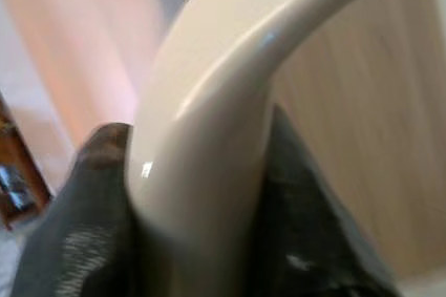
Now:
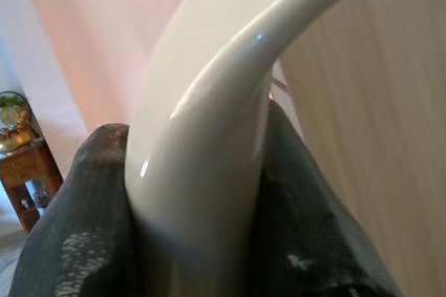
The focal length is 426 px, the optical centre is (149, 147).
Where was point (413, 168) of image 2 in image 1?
[355, 125]
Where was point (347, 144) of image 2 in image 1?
[299, 106]
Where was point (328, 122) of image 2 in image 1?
[282, 87]
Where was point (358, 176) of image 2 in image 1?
[309, 135]
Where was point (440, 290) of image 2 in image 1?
[379, 230]
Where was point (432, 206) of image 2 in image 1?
[371, 157]
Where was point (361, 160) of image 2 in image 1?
[311, 120]
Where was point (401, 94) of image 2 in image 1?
[342, 61]
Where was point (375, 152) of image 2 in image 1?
[322, 113]
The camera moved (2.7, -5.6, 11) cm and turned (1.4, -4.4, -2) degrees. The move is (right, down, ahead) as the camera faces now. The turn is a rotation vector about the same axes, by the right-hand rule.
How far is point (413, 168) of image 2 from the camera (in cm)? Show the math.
Same point in image 1: (355, 125)
Lens distortion: small
Corrected for the turn = (355, 125) rotated by (-1.4, 4.4, 2) degrees = (397, 143)
Shift in y = 143 - 168 = -25 px
Pixels from centre = 143 - 147 = -4 px
Depth = (focal length * move down - pixels from centre * move ahead) / shift = (426 * (-5.6) - (-4) * 11) / (-25) = (-2385.6 - (-44)) / (-25) = -2341.6 / (-25) = 93.7 cm
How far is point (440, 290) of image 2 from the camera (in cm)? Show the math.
Same point in image 1: (379, 230)
Lens distortion: small
Corrected for the turn = (379, 230) rotated by (-1.4, 4.4, 2) degrees = (421, 254)
Shift in y = 254 - 290 = -36 px
Pixels from centre = 254 - 147 = 107 px
Depth = (focal length * move down - pixels from centre * move ahead) / shift = (426 * (-5.6) - 107 * 11) / (-36) = (-2385.6 - 1177) / (-36) = -3562.6 / (-36) = 99.0 cm
